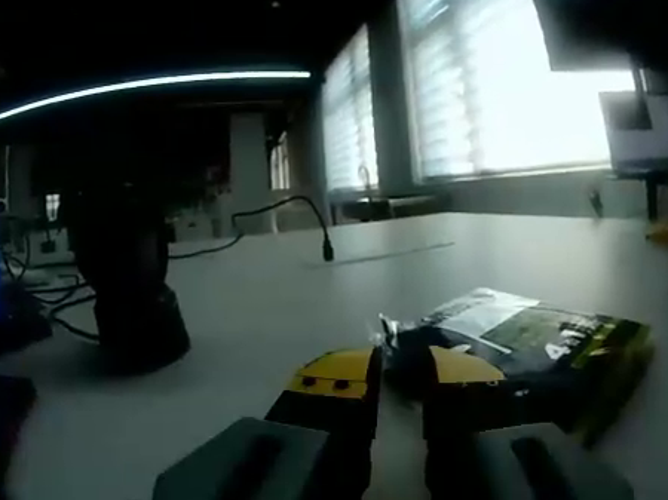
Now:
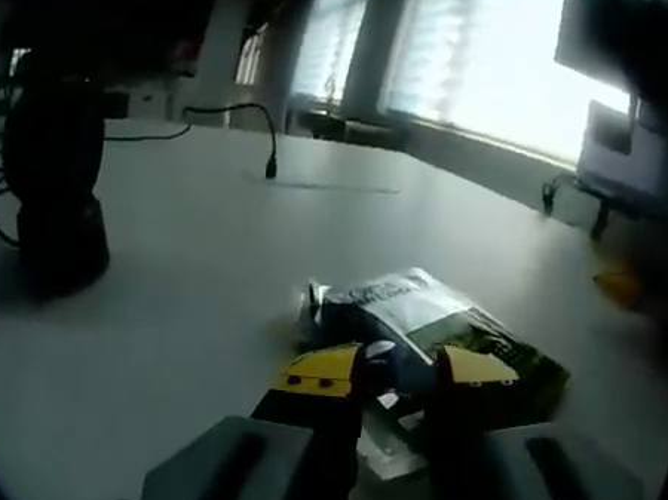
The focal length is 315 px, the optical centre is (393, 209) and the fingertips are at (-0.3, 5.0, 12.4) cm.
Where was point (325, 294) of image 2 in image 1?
[399, 325]
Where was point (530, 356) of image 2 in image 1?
[604, 325]
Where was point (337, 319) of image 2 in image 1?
[417, 341]
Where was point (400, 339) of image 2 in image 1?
[474, 341]
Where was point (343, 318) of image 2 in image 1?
[422, 338]
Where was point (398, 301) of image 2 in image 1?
[468, 314]
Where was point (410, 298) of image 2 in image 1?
[478, 310]
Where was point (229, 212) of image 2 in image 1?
[296, 292]
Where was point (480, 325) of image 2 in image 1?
[549, 313]
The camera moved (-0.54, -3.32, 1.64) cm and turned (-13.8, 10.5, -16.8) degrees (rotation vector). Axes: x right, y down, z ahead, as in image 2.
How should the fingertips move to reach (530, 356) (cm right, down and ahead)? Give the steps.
Same point in image 1: (604, 325)
Lens distortion: too large to triangulate
Depth ≈ 17.8 cm
Right of the camera ≈ 9.1 cm
Down from the camera ≈ 9.8 cm
From the fingertips = (right, down, depth) - fingertips = (9.1, 9.8, 17.8) - (-0.3, 5.0, 12.4) = (9.4, 4.8, 5.4) cm
Between the fingers? no
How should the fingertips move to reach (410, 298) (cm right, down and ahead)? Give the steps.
Same point in image 1: (478, 310)
Lens distortion: too large to triangulate
Depth ≈ 21.7 cm
Right of the camera ≈ 1.2 cm
Down from the camera ≈ 6.3 cm
From the fingertips = (right, down, depth) - fingertips = (1.2, 6.3, 21.7) - (-0.3, 5.0, 12.4) = (1.5, 1.3, 9.3) cm
Between the fingers? no
